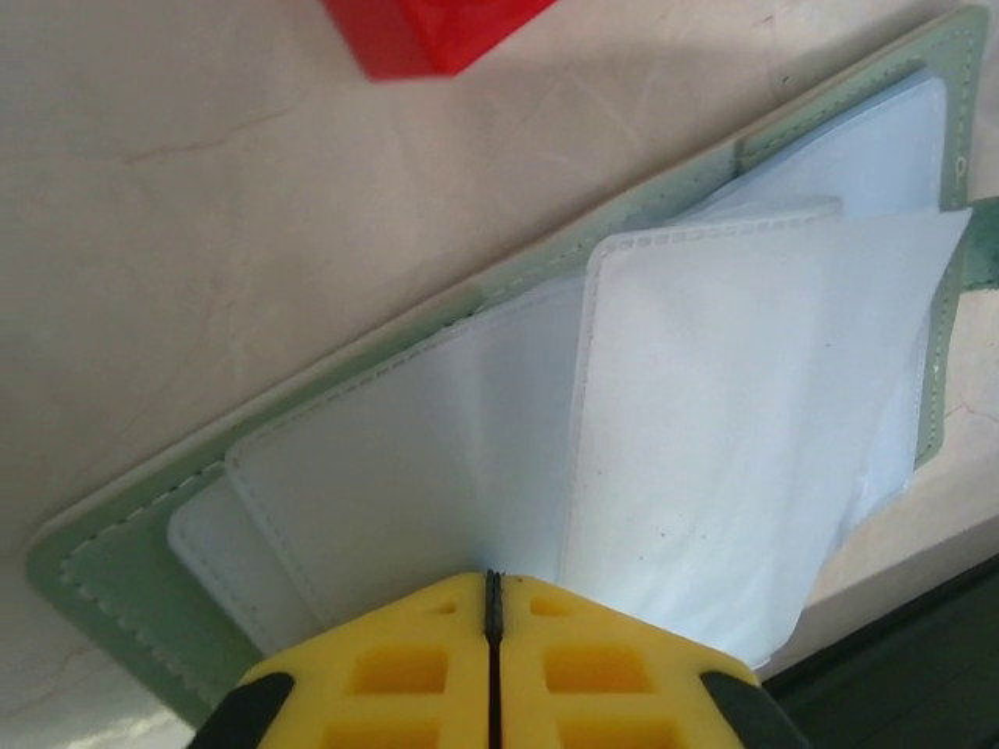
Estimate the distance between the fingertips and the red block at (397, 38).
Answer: 7.6 centimetres
